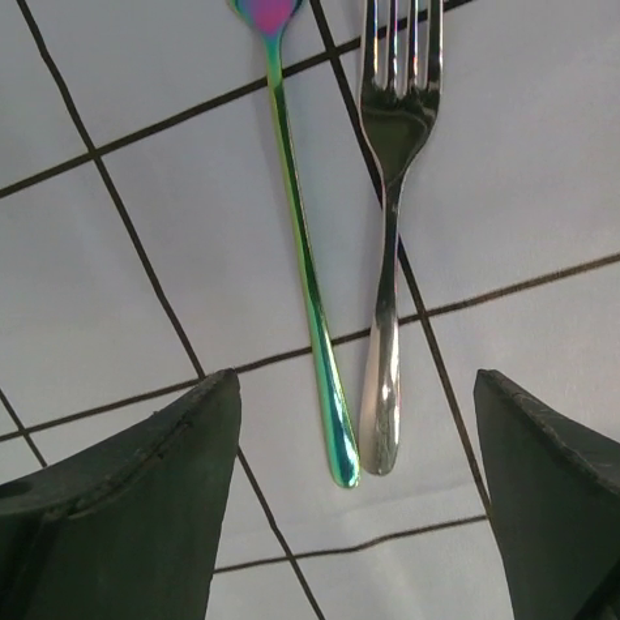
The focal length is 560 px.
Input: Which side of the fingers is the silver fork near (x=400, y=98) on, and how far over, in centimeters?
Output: 1.2 centimeters to the right, roughly.
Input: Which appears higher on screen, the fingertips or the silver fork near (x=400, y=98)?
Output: In the photo, the silver fork near (x=400, y=98) appears higher than the fingertips.
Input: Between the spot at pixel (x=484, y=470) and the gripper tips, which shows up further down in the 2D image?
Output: In the 2D image, the spot at pixel (x=484, y=470) appears further down.
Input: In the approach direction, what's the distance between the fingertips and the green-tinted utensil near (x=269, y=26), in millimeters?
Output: Roughly 80 millimeters.
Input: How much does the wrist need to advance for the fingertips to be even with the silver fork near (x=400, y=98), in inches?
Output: Around 2.7 inches forward.
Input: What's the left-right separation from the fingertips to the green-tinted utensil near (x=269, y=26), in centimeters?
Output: My estimate is 2.4 centimeters to the left.
